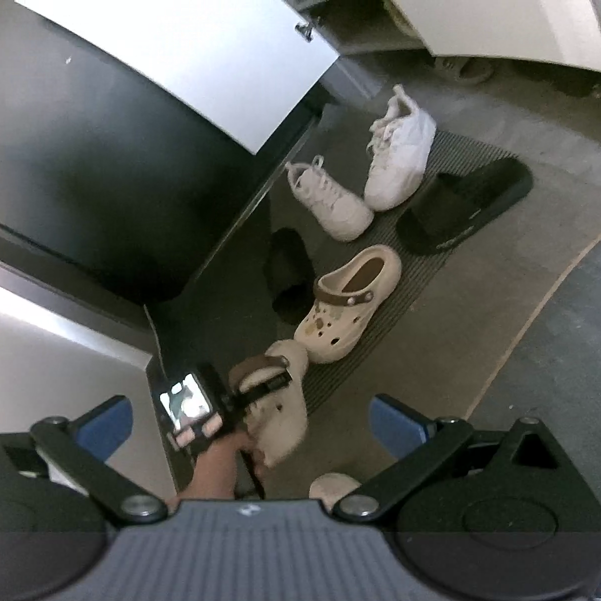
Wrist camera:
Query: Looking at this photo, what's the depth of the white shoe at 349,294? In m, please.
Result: Relative to the camera, the white shoe at 349,294 sits at a depth of 0.61 m.
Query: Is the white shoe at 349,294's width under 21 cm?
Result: yes
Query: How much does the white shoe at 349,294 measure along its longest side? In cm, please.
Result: The actual length of the white shoe at 349,294 is close to 24 cm.
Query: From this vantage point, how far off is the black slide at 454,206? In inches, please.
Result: Relative to the camera, the black slide at 454,206 sits at a depth of 21 in.
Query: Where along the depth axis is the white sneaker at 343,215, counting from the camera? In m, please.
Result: Measured from the camera, the white sneaker at 343,215 is 0.74 m away.
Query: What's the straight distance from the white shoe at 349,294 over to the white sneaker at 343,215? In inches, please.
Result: The distance of the white shoe at 349,294 from the white sneaker at 343,215 is about 9 in.
